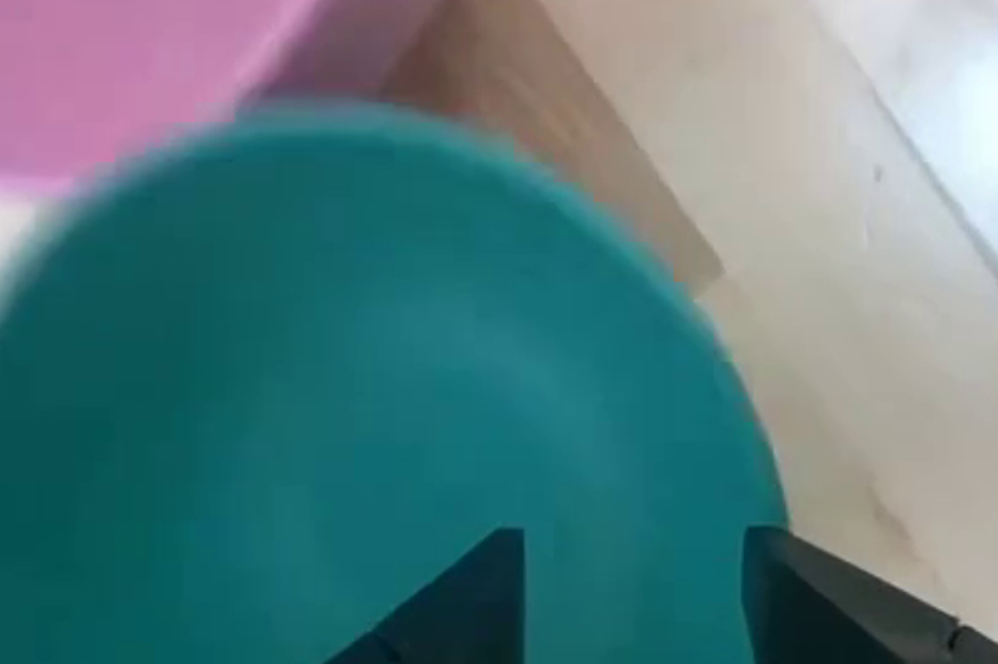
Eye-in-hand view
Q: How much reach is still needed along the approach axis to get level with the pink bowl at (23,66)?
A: 0.094 m
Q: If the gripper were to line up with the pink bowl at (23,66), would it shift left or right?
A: left
